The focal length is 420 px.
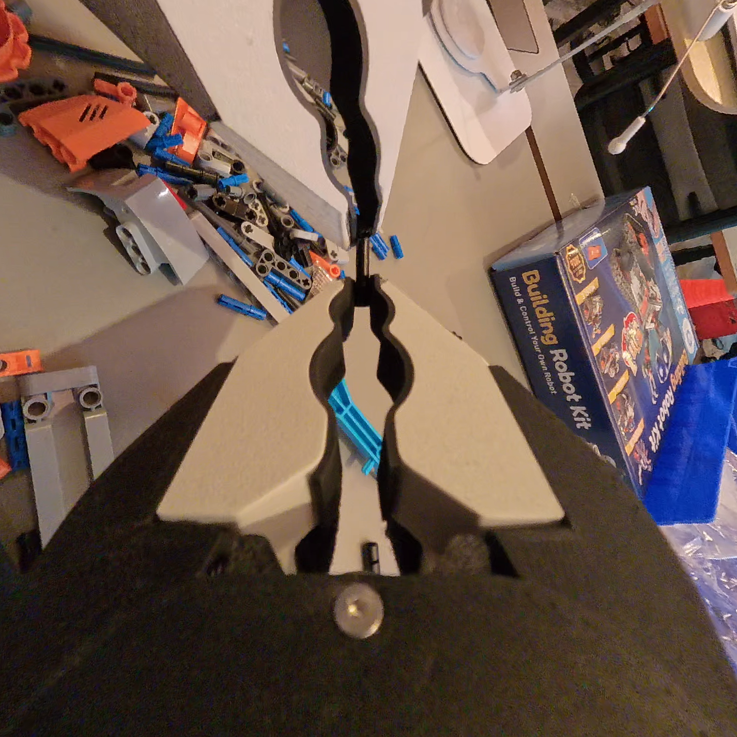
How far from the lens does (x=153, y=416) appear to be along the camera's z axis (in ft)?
0.580

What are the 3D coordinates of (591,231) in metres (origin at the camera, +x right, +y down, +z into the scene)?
(0.194, -0.122, 0.354)

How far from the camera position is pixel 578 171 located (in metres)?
0.504

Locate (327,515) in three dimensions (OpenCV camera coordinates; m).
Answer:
(-0.021, 0.073, 0.223)

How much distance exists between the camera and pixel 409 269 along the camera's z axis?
0.287 metres

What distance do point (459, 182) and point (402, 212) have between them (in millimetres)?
84

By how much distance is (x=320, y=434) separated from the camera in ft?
0.258

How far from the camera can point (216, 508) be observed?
0.067m

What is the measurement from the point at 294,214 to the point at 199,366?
0.098 m

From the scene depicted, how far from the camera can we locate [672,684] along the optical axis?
0.160 ft

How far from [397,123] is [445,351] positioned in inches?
2.72

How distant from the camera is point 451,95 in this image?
0.335m

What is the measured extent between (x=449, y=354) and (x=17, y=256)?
162 millimetres

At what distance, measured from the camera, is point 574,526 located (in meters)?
0.066

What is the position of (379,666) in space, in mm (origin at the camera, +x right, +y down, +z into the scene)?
(1, 32, 49)

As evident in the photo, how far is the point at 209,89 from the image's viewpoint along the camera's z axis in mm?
84

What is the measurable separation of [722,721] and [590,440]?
1.125 feet
